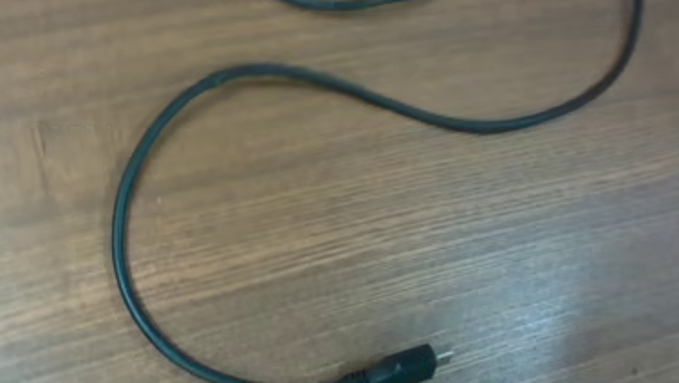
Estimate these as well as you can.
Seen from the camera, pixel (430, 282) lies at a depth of 29.9 centimeters.
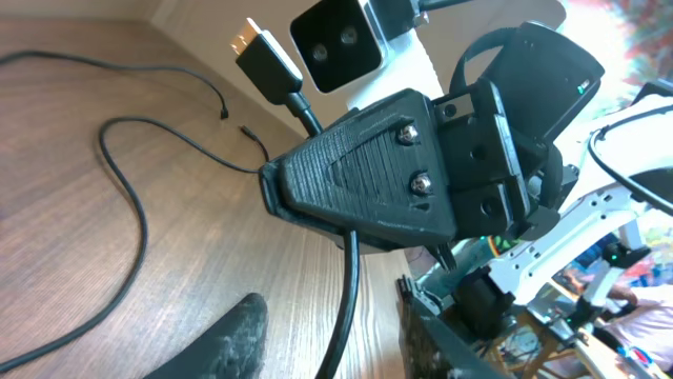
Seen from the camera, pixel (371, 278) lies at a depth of 60.3 centimeters.
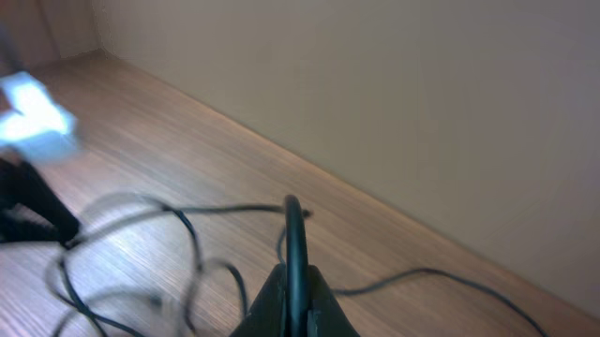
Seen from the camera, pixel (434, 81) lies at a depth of 46.5 centimeters.
